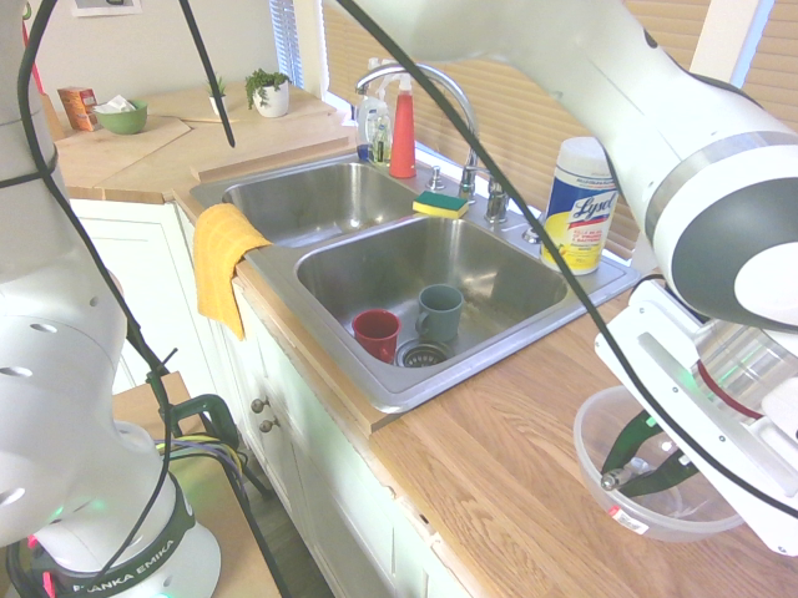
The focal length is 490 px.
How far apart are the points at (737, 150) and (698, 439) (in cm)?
22.0
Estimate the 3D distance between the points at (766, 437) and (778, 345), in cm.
7.0
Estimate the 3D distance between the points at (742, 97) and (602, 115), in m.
0.082
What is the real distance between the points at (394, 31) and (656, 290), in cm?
30.3
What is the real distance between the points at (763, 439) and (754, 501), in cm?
4.6
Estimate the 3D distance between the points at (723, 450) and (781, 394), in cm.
7.3
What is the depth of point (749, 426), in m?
0.333
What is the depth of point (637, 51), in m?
0.289
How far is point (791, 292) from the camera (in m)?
0.237
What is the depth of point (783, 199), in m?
0.221
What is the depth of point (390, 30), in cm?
20.5
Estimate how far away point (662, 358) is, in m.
0.384
